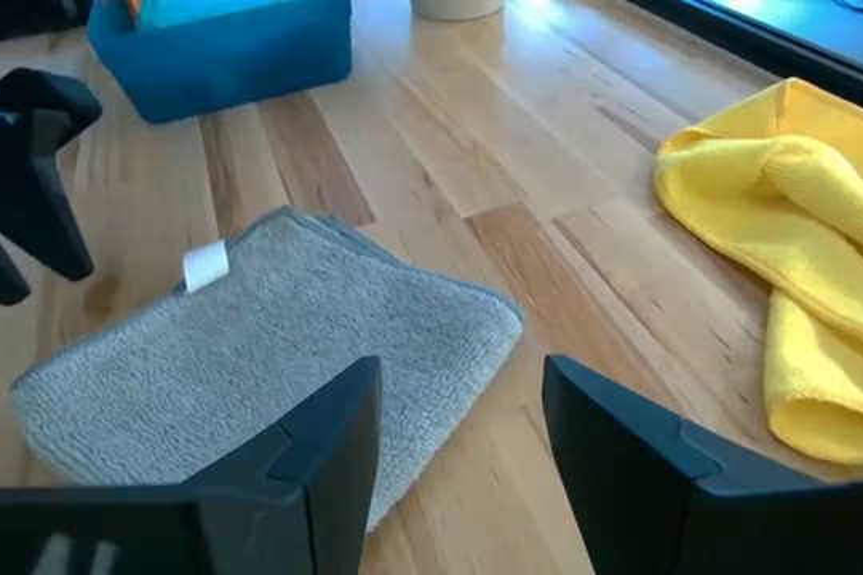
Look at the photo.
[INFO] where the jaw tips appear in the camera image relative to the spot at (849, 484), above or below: Above.
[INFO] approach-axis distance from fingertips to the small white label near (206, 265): 5.7 in.
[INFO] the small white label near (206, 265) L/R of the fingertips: Left.
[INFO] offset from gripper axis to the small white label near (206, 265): Left: 4.5 in and down: 0.9 in.
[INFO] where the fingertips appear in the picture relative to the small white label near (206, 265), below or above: Below.
